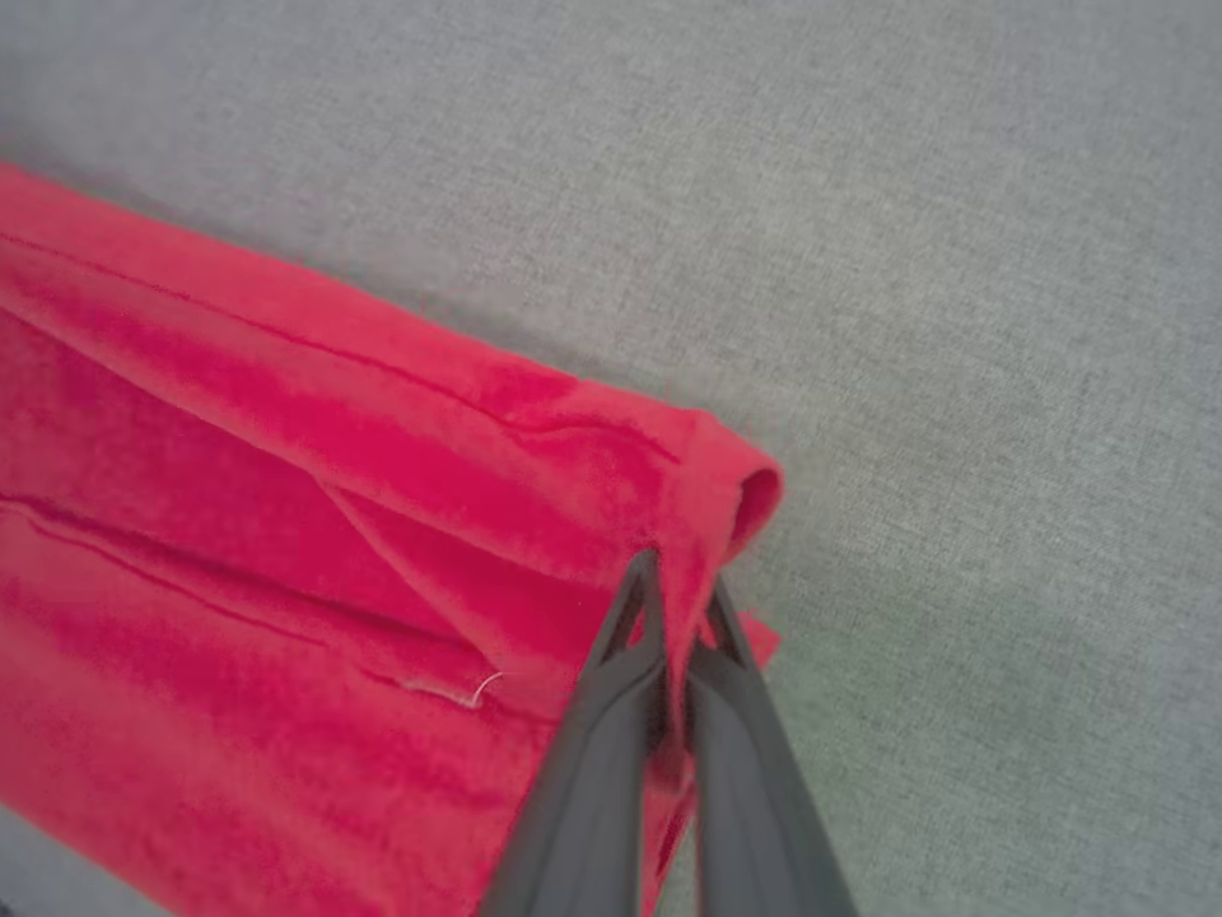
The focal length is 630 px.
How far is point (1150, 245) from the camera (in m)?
0.189
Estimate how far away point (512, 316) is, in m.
0.186
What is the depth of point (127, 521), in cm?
17.2
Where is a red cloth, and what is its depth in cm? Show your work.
Location: (360, 511)
Edges: (66, 843), (313, 274)
Size in pixels = √((313 - 66)² + (843 - 274)²) = 620 px
True size ≈ 16.1 cm
Distance = focal length × true size / size in pixels = 630 × 16.1 / 620 = 16.4 cm
